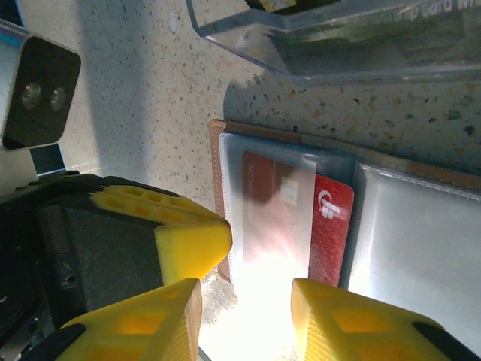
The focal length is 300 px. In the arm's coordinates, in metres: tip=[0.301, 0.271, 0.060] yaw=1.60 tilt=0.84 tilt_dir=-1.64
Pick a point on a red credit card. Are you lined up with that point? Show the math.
Red credit card: at (331, 226)
Spot straight below the gripper: (314, 247)
Gap right in the picture ≈ 0.006 m
Gap up in the picture ≈ 0.012 m
Picture right, in the arm's axes = (cos(yaw), sin(yaw)) = (cos(1.60), sin(1.60)) = (-0.029, 1.000)
Picture up, in the arm's axes = (-sin(yaw), cos(yaw)) = (-1.000, -0.029)
Move = gap right × picture right + gap up × picture up = 0.006 × (-0.029, 1.000) + 0.012 × (-1.000, -0.029) = (-0.012, 0.006) m
Target = tip + move = (0.301, 0.271) + (-0.012, 0.006) = (0.289, 0.277) m
Distance to move = √((-0.012)² + 0.006²) = 0.013 m
Lined up (within 0.02 m)? 0.013 < 0.02, so yes
